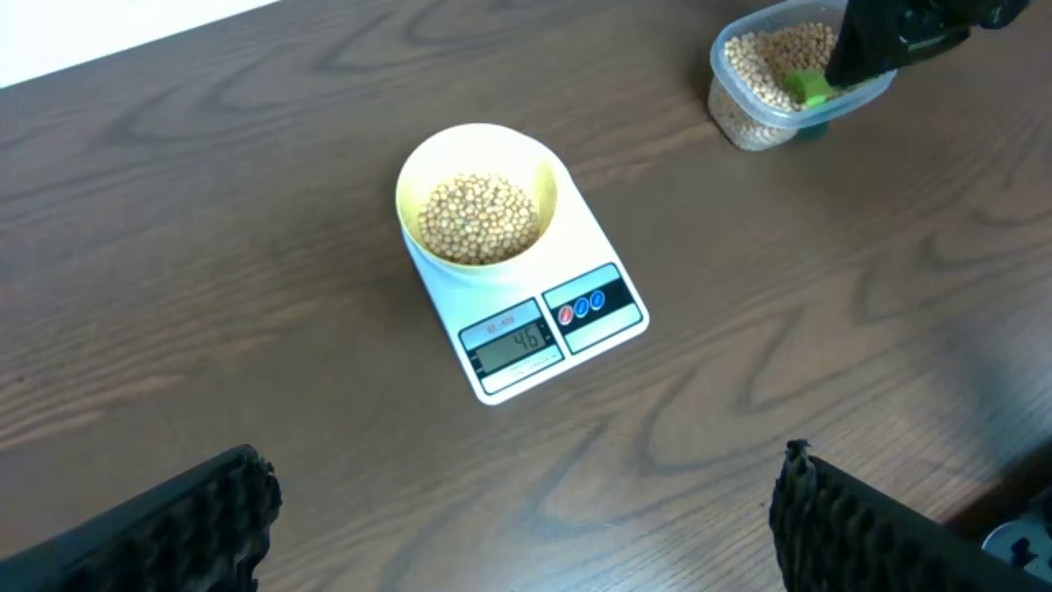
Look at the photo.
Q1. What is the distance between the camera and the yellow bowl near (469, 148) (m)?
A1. approx. 0.416 metres

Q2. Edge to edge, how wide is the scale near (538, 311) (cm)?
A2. approx. 15.0 centimetres

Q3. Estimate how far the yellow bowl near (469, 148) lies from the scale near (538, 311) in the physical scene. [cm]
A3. approx. 13.8 centimetres

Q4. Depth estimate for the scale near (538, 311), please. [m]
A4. approx. 0.423 metres

